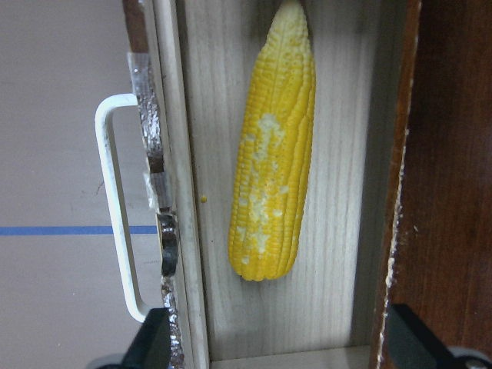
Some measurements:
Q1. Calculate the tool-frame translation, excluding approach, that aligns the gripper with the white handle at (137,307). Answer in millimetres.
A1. Go 94 mm to the left and 42 mm down.

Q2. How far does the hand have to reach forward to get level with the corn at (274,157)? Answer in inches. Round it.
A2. About 3 in.

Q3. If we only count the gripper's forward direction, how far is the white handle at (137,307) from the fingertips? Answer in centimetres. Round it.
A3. About 9 cm along the axis.

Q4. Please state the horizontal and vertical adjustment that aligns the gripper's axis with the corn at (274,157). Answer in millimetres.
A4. The sideways and vertical offset from the gripper's axis to the corn at (274,157) is 3 mm to the right and 68 mm up.

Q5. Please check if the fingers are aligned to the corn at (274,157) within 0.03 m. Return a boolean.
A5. False

